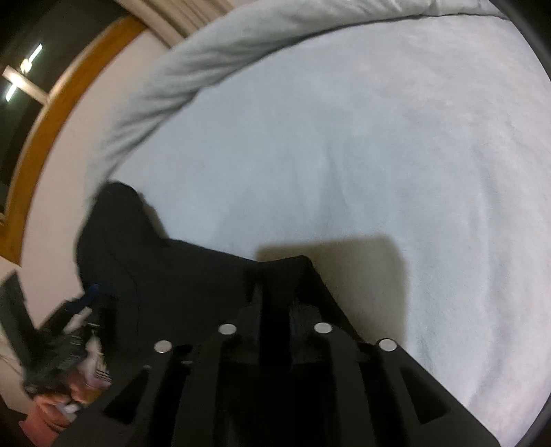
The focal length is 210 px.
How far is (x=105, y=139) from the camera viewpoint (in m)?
0.332

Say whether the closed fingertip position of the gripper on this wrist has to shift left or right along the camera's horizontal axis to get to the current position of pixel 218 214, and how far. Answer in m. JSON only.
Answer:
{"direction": "left", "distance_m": 0.051}

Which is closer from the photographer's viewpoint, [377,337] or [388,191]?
[377,337]

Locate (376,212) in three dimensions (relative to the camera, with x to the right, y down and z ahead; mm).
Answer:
(64, -14, 123)

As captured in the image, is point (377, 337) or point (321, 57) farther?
point (321, 57)

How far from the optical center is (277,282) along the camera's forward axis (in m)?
0.121

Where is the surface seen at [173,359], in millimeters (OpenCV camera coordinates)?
(-37, 45, 62)

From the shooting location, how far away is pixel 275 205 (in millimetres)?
160

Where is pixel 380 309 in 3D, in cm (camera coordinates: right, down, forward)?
(5.8, 4.2, 10.3)

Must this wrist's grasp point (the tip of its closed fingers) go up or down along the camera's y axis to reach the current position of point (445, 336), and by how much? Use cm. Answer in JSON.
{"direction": "down", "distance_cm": 2.0}

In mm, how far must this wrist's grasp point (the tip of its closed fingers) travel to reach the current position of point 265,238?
42

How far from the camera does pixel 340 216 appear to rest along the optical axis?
0.133 metres

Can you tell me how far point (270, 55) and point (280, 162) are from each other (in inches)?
11.46

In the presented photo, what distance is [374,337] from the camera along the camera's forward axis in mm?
98

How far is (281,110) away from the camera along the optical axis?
20.2 cm

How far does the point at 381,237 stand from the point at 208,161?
0.196 metres

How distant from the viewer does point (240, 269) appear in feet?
0.453

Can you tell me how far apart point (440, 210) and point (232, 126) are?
0.231 meters

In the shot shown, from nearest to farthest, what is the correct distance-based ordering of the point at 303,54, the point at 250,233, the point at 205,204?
the point at 250,233 < the point at 205,204 < the point at 303,54

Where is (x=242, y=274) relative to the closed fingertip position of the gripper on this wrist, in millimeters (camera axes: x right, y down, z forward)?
(-22, -11, 6)

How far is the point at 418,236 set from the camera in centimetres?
10.6

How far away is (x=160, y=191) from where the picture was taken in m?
0.251

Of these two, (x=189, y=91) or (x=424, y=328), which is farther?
(x=189, y=91)

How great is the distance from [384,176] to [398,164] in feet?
0.050

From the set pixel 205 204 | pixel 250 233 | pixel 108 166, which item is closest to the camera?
pixel 250 233

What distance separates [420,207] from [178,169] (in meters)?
0.269

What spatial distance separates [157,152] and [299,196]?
0.293 m
